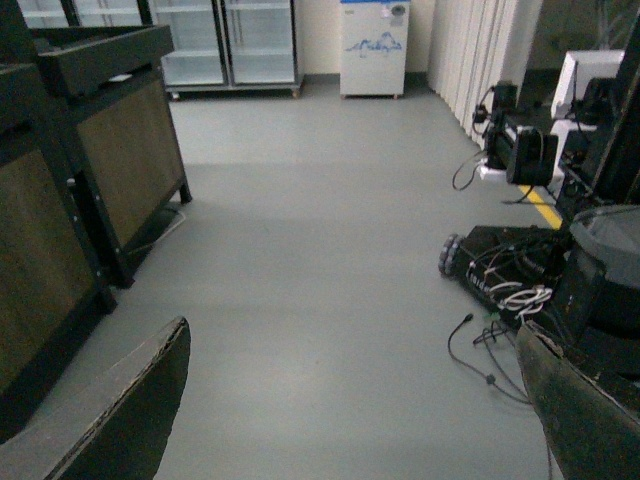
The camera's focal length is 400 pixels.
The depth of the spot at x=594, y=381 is 8 cm.
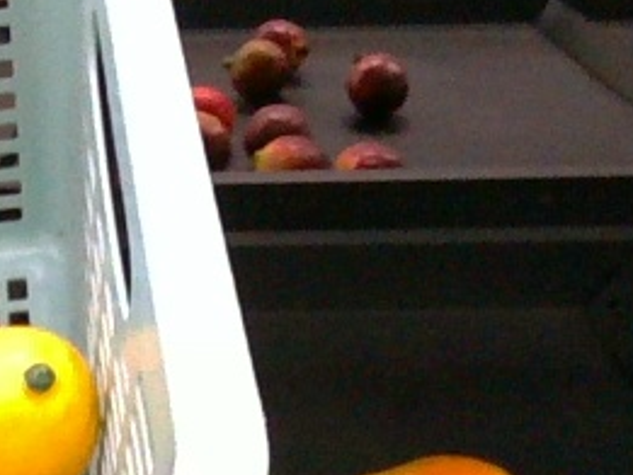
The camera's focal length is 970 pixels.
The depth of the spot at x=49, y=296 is 41 cm.
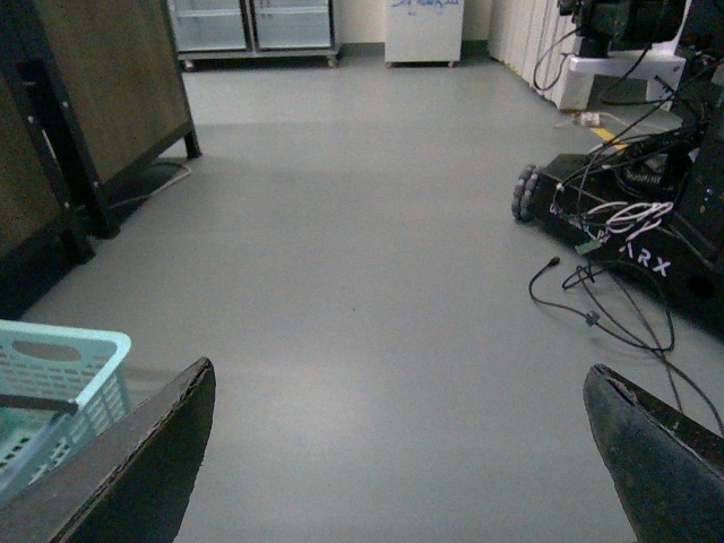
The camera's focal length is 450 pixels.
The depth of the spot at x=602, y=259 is 99 cm.
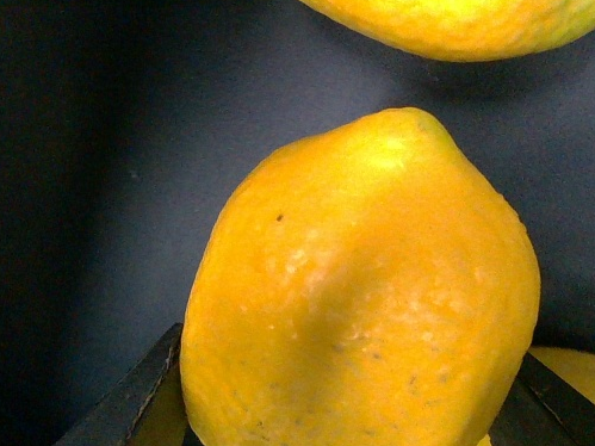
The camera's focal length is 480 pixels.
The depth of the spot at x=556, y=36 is 9 cm.
